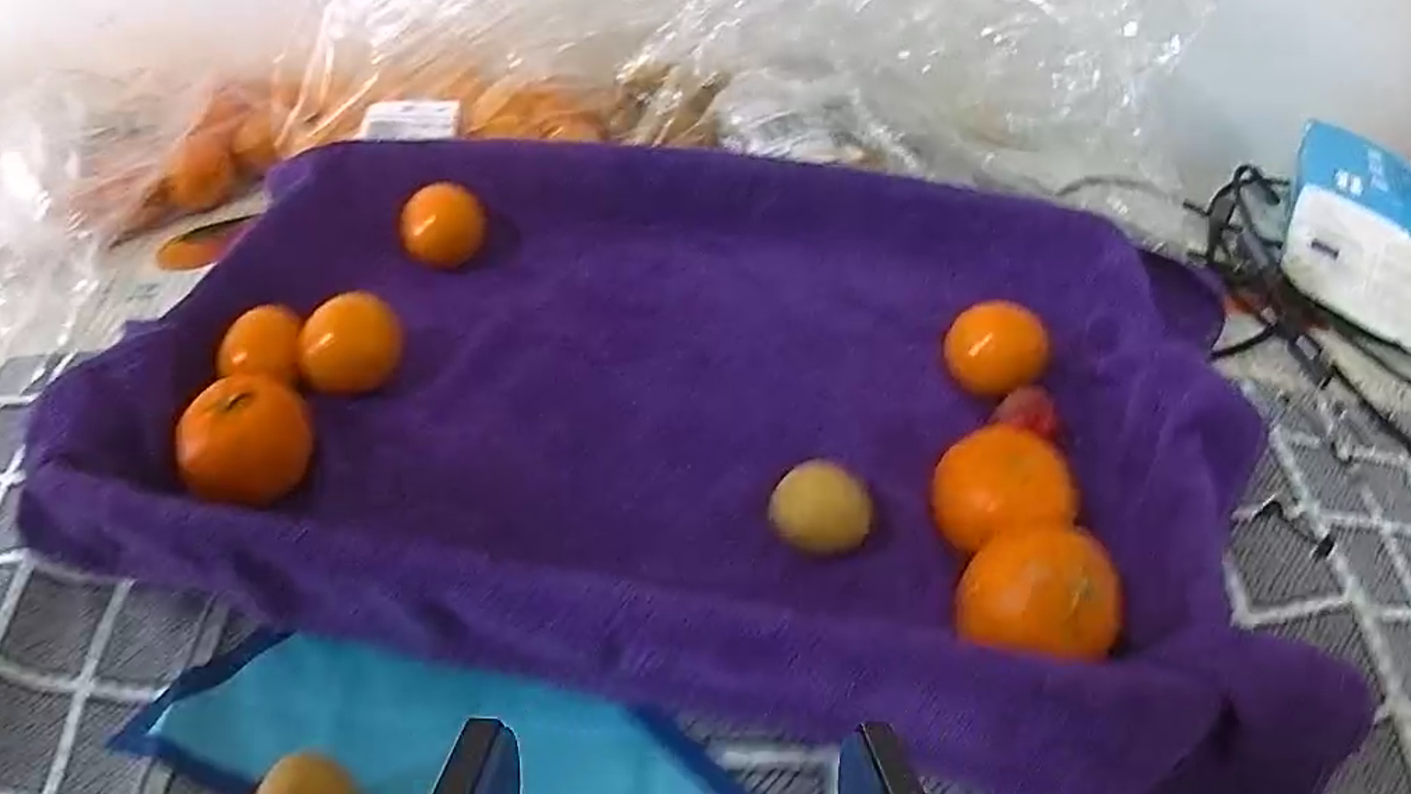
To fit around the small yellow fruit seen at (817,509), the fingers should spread 27 mm.
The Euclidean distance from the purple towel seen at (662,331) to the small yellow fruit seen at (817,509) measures 103 mm.
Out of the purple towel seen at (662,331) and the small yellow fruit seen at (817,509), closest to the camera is the small yellow fruit.
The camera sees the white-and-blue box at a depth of 289 mm.
